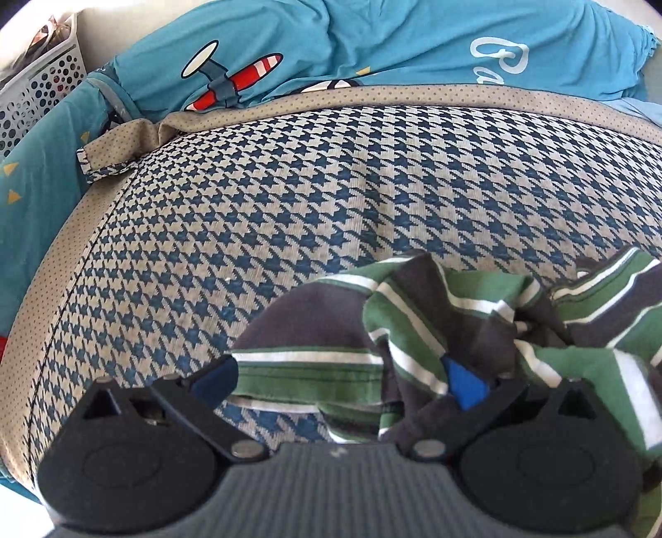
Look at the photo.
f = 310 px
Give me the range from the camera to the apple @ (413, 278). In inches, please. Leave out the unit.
no apple in this image
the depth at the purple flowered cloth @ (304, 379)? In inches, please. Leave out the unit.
no purple flowered cloth in this image
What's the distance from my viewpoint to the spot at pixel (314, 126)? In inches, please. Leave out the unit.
12
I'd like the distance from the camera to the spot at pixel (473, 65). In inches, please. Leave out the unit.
11
